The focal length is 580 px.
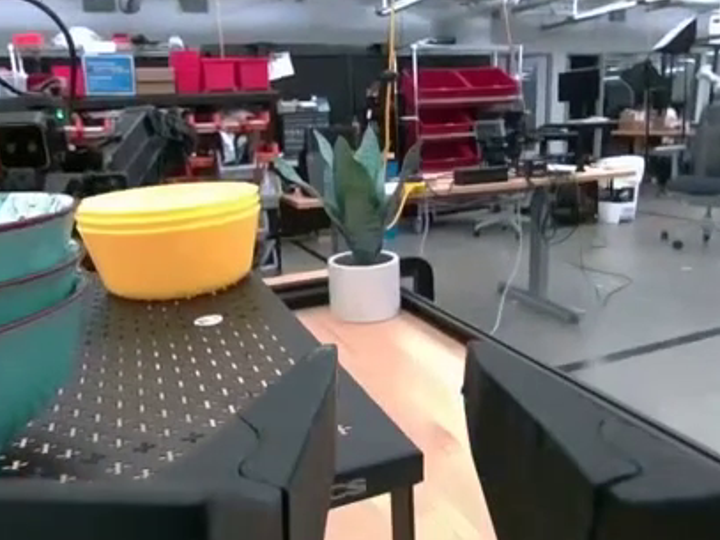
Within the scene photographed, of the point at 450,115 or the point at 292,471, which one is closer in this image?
the point at 292,471

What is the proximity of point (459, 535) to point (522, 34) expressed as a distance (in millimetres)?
6302

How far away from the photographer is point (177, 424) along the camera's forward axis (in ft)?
0.637

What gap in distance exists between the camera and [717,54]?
577.5cm

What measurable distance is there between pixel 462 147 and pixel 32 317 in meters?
5.603

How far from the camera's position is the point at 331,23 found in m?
5.576

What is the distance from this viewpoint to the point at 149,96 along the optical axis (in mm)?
2340

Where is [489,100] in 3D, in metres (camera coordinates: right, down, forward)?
(1.236, -1.637, 5.530)

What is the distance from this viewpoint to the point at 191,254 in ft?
1.121

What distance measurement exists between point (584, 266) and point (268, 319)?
14.221 feet

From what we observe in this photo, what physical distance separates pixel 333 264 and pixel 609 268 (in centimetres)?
391.8

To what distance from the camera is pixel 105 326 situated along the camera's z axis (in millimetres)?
295

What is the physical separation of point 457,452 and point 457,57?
5.963m

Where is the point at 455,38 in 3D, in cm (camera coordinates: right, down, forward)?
(96.4, -236.1, 582.5)

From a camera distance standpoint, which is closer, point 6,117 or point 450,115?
point 6,117

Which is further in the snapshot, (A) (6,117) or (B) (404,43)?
(B) (404,43)

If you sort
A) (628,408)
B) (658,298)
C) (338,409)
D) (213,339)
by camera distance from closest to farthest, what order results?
1. (338,409)
2. (213,339)
3. (628,408)
4. (658,298)

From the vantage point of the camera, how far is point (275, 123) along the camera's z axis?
106.86 inches

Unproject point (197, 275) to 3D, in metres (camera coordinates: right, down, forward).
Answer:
(-0.101, 0.003, 0.350)

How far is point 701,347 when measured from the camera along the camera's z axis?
2.826 meters

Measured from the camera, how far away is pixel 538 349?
9.489 ft

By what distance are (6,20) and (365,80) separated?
133.45 inches

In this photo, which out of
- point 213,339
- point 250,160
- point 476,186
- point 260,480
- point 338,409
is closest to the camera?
point 260,480
